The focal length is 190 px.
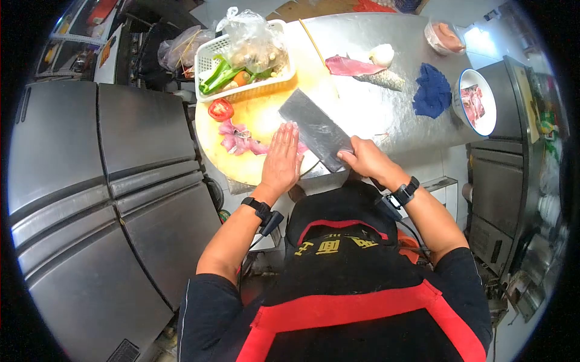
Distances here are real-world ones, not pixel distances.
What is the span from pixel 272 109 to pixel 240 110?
94mm

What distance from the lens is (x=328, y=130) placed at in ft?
1.380

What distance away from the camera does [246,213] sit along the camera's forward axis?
39.4cm

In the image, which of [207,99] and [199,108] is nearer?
[207,99]

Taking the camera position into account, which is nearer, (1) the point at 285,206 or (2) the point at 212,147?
(2) the point at 212,147

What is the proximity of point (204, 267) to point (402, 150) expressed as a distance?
57.6 cm

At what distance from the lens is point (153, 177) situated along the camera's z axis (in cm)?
77.1

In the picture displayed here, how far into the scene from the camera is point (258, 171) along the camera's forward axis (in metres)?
0.494

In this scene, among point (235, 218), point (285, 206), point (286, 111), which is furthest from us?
point (285, 206)

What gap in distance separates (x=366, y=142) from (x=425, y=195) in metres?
0.172

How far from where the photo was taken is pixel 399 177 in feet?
1.070

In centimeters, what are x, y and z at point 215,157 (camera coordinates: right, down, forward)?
(-22.4, -7.6, 50.8)

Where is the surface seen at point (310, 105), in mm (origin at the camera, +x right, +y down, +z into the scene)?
(43, -186, 414)

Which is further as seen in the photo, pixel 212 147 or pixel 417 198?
pixel 212 147

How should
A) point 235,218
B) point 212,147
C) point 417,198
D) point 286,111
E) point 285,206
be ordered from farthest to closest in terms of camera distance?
point 285,206 > point 212,147 > point 286,111 > point 235,218 > point 417,198

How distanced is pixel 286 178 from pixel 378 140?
10.81 inches

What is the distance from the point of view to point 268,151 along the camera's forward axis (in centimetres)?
47.6

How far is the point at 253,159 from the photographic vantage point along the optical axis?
492 millimetres

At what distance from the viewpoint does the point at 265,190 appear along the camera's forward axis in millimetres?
439

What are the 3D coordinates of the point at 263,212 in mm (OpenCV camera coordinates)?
(-66, 66, 414)

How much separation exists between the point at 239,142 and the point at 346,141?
0.277 m

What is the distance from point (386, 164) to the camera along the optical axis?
1.139 ft

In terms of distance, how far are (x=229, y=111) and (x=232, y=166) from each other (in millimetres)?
154
